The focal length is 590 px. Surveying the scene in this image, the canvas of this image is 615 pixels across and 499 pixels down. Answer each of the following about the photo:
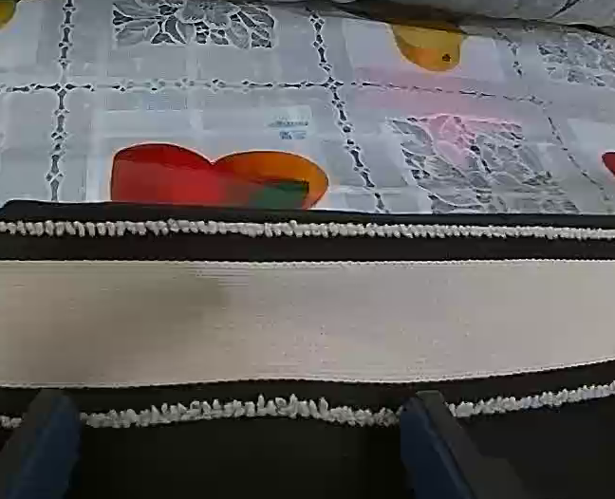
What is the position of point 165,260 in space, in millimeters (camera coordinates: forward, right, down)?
(123, -30, 2)

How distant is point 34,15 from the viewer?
0.792 feet

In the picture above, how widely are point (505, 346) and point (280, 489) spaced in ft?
0.19

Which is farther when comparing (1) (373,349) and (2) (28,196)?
(2) (28,196)

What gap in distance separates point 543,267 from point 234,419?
8.3 centimetres

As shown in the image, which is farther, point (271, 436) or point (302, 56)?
point (302, 56)

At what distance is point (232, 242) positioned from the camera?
0.422 feet

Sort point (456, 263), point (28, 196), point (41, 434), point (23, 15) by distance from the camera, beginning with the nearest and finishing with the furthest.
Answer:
point (41, 434) → point (456, 263) → point (28, 196) → point (23, 15)

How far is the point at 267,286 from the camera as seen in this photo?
12.5cm

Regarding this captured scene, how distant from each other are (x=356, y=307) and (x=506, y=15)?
25.5cm

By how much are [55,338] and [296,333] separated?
1.98 inches

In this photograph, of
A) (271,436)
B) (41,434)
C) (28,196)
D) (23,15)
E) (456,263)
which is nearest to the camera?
(41,434)

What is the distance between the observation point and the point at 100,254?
120 millimetres

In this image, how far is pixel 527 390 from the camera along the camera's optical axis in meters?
0.12

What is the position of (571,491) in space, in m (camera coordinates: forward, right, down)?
(0.114, 0.060, 0.053)

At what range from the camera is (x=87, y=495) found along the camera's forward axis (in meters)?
0.10

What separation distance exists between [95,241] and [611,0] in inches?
13.07

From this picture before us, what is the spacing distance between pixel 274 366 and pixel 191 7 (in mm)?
208

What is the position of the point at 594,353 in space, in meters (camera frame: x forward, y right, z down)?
(0.129, 0.070, 0.025)

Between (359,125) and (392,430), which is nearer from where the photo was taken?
(392,430)

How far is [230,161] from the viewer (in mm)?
224

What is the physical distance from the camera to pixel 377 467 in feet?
0.36

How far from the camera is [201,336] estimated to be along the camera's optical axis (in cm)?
11.7
